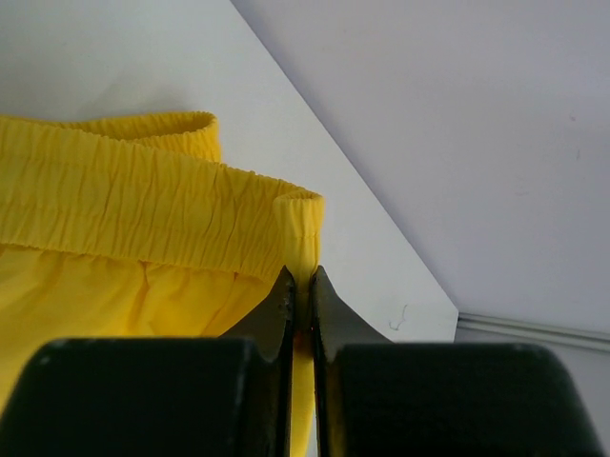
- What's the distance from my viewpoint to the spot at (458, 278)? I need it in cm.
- Roughly 68.1 cm from the viewpoint.
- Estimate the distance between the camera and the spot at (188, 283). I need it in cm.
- Around 20.4 cm.
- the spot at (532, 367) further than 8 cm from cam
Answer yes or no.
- No
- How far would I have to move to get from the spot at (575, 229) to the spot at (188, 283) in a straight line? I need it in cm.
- It's about 44.9 cm.
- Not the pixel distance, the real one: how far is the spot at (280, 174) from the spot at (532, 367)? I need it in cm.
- Straight line: 32.9 cm.
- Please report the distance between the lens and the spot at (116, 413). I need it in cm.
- I'd say 3.2 cm.
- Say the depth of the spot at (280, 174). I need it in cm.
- Around 35.4 cm.
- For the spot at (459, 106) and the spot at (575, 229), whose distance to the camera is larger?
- My answer is the spot at (575, 229).
